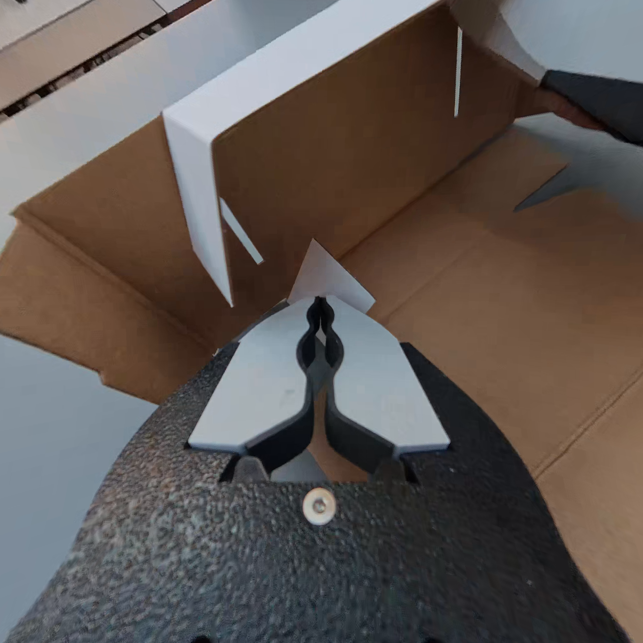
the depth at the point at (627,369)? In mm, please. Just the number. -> 140
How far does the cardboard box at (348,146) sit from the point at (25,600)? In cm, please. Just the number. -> 28.5
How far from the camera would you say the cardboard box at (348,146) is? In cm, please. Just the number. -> 13.1
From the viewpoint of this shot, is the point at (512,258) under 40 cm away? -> yes
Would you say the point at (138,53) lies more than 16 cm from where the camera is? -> yes
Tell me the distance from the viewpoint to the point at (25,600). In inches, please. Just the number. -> 5.5
